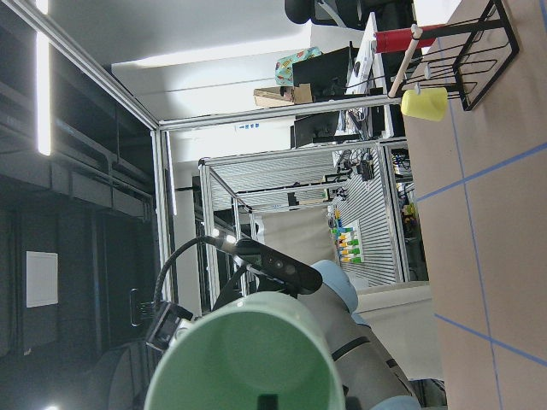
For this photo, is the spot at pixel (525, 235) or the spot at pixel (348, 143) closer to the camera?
the spot at pixel (525, 235)

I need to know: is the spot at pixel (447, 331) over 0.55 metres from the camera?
yep

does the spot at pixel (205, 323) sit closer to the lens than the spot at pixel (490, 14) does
yep

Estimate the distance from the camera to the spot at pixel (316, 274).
0.366 metres

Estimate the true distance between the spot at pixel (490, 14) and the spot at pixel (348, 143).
1.408 metres

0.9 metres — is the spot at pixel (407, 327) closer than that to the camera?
nope

